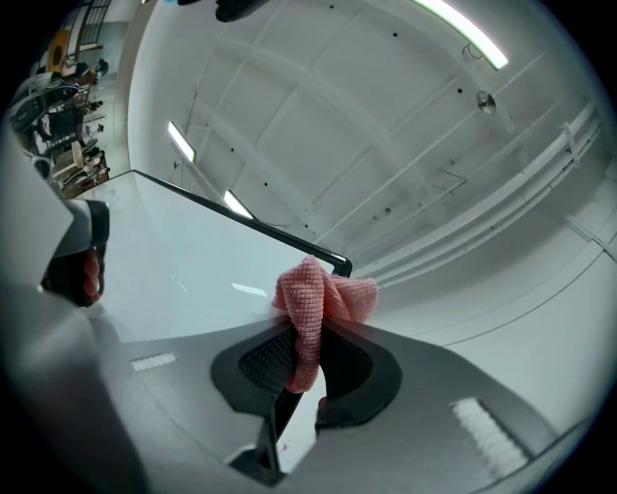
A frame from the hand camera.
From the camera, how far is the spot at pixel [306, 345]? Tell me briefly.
The spot at pixel [306, 345] sits 0.08 m from the camera.

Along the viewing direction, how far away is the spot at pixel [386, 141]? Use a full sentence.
The distance from the camera to the spot at pixel [386, 141] comes out to 1.52 m.

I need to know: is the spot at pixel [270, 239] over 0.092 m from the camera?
yes

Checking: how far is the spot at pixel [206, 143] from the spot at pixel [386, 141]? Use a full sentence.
The distance of the spot at pixel [206, 143] from the spot at pixel [386, 141] is about 3.64 m.

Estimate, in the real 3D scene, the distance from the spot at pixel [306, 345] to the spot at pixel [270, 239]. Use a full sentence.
The spot at pixel [270, 239] lies at a distance from the spot at pixel [306, 345] of about 0.15 m.

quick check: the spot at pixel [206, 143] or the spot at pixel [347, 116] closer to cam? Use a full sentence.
When the spot at pixel [206, 143] and the spot at pixel [347, 116] are compared by distance to the camera, the closer is the spot at pixel [347, 116].

